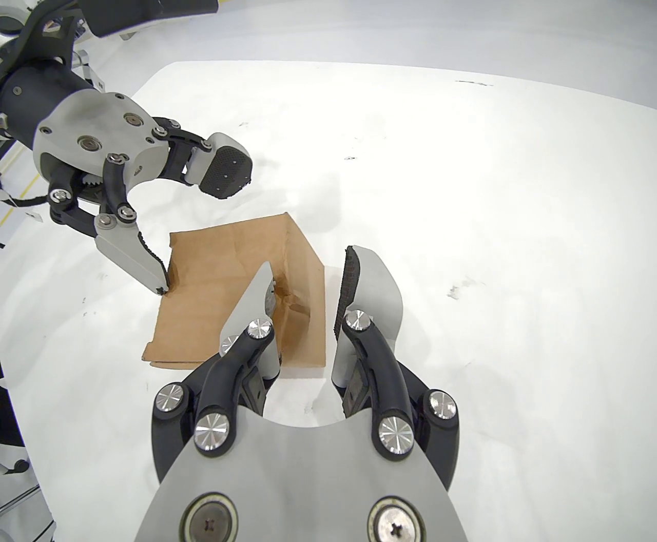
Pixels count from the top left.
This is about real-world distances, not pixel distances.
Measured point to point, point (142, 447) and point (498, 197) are 343 mm apart.
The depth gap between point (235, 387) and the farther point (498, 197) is 111 mm.
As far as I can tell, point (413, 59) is 1192 mm from the camera.
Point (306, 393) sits 170 mm from the camera.
